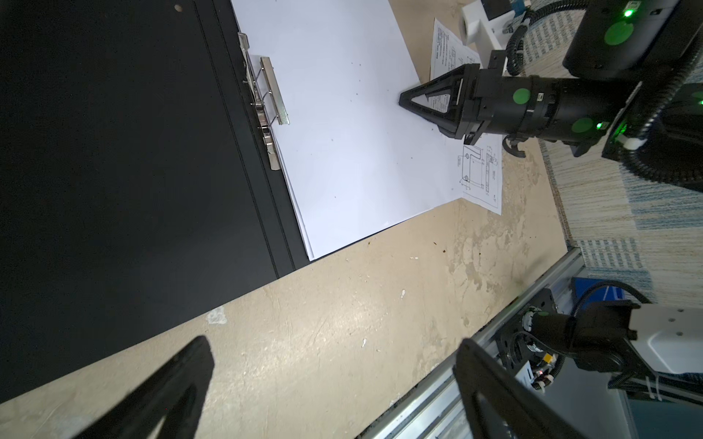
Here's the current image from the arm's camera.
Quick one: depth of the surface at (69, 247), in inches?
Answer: 7.1 in, roughly.
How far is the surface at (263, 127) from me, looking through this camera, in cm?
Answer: 26.0 cm or so.
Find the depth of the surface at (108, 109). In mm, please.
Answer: The depth is 202 mm.
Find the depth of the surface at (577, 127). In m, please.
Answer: Close to 0.249 m.
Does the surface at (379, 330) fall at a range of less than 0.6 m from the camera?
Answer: yes
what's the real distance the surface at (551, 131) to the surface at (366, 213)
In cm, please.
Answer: About 21.5 cm, straight-line.
